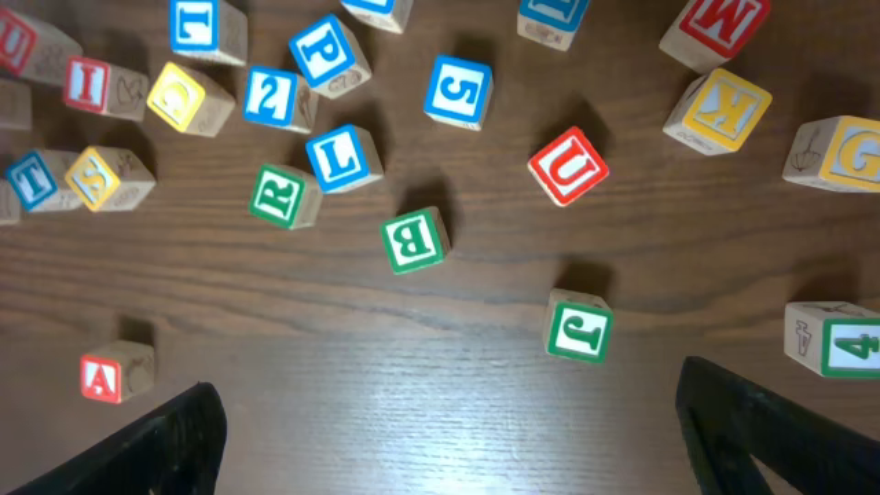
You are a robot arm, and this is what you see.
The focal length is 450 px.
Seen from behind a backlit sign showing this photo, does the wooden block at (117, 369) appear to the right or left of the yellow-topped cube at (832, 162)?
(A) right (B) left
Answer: A
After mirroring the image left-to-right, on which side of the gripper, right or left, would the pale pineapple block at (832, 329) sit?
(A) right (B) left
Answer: B
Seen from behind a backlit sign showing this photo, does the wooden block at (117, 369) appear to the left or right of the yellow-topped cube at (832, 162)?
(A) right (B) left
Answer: A
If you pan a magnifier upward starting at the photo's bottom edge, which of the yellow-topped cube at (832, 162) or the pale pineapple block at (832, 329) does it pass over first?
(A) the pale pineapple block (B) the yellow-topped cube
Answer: A
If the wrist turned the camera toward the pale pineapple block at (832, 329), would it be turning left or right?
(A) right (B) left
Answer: A
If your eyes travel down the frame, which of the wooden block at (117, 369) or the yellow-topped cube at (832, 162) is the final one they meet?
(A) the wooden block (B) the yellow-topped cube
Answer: A
